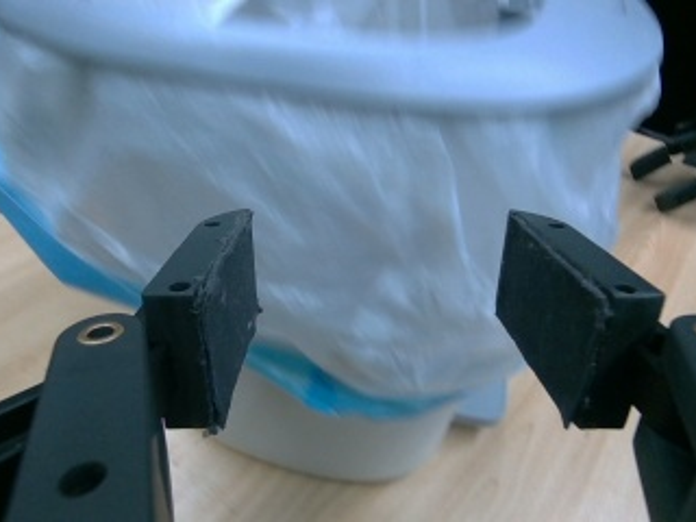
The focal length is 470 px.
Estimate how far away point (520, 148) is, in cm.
11.0
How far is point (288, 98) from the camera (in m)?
0.107
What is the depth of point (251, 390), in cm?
24.3
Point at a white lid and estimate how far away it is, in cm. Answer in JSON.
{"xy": [555, 59], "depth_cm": 11.1}
